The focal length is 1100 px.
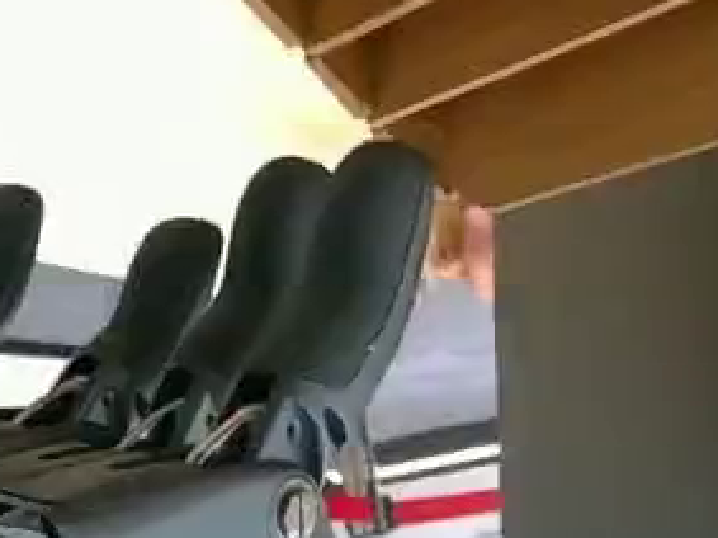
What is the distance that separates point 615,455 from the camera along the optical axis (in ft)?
1.021

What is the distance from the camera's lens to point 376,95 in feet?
0.800

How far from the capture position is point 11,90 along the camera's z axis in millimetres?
446

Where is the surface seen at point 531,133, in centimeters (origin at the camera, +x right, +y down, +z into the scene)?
(3.8, -3.1, 25.2)

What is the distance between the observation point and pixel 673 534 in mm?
293

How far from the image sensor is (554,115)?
0.250 meters

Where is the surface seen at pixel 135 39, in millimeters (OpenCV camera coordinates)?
(-90, -92, 427)

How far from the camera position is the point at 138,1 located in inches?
15.65

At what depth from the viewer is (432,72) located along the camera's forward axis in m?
0.237

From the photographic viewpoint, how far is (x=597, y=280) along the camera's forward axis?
0.341 meters

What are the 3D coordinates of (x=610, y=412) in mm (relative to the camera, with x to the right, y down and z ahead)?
(68, 39, 318)

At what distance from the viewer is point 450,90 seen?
236mm
